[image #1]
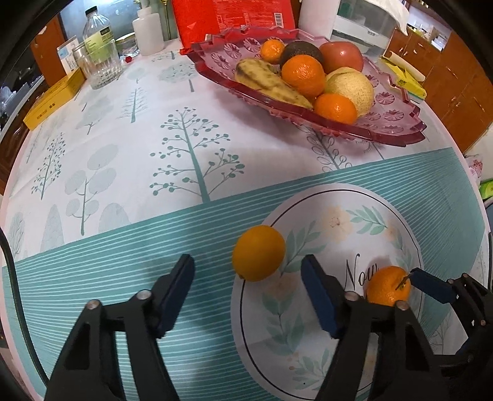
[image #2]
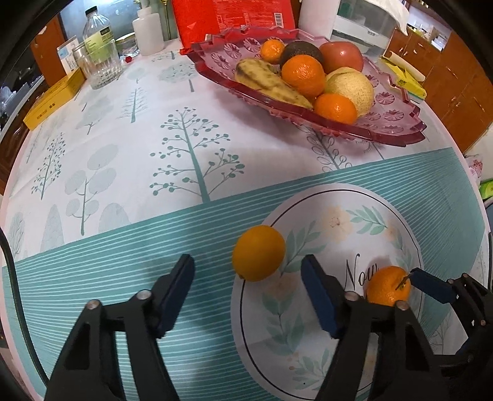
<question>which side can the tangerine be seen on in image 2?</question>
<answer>right</answer>
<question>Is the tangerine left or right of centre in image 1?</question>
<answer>right</answer>
